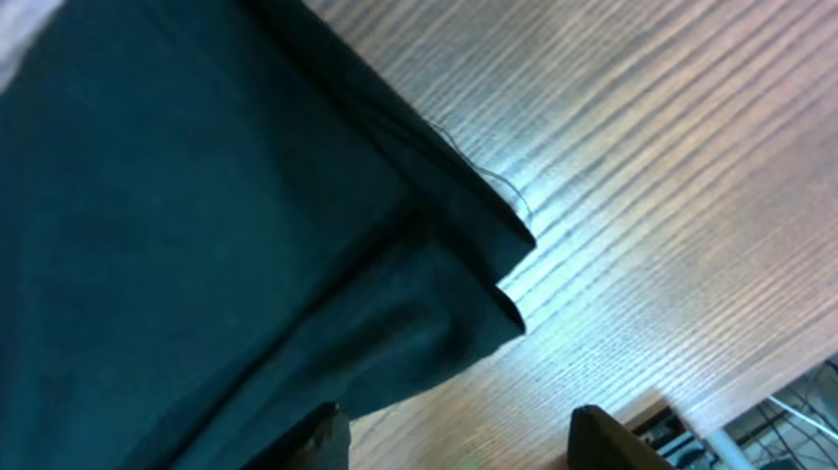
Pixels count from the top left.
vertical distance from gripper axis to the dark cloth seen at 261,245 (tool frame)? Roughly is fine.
Up by 3 mm.
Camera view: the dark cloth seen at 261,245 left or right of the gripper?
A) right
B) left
B
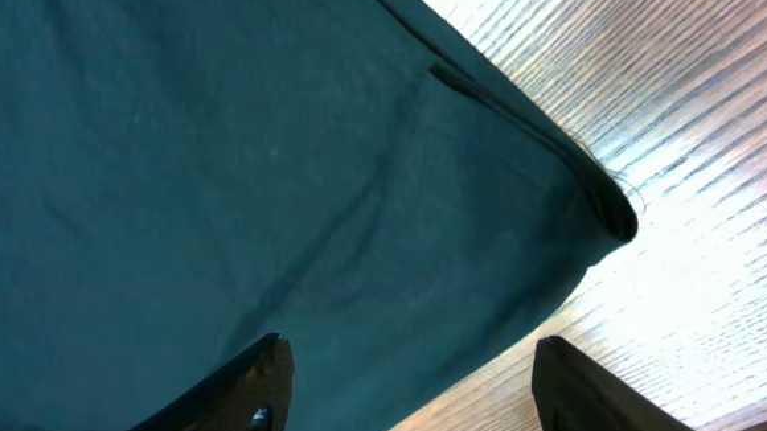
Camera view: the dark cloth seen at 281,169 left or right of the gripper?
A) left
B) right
A
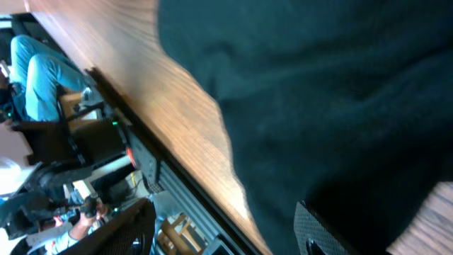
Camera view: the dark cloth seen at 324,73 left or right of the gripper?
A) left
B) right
B
